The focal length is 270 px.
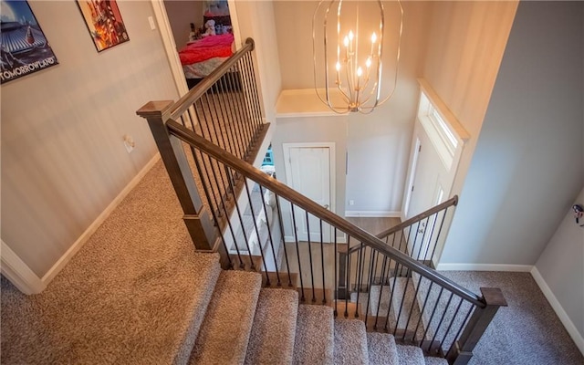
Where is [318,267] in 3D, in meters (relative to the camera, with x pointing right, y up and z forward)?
(0.45, -1.48, 4.75)

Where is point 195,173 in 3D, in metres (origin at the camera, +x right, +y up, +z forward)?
(-0.84, 0.08, 2.38)

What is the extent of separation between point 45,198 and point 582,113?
4033 millimetres

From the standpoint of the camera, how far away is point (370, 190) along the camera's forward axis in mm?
5328

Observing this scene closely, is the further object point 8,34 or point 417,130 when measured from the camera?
point 417,130

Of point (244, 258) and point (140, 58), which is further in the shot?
point (140, 58)

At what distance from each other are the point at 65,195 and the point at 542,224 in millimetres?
4428

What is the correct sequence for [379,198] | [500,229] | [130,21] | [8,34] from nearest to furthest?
[8,34], [130,21], [500,229], [379,198]

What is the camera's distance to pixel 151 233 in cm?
196

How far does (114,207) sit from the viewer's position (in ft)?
7.36

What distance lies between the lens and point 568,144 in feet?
8.01

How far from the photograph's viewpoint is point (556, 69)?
212 cm

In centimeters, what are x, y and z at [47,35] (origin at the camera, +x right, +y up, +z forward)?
(-153, 93, 172)

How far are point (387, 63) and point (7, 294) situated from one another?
469 cm

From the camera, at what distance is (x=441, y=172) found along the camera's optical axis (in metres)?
3.59

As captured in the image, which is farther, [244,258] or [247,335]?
[244,258]

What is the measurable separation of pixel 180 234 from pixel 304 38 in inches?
134

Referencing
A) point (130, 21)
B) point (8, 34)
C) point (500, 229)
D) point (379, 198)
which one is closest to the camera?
point (8, 34)

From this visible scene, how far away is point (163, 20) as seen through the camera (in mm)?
2779

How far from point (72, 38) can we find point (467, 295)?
3147 millimetres

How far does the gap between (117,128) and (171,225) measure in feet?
3.30

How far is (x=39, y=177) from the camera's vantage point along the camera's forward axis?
1.67 metres

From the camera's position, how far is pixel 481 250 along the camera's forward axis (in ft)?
11.0
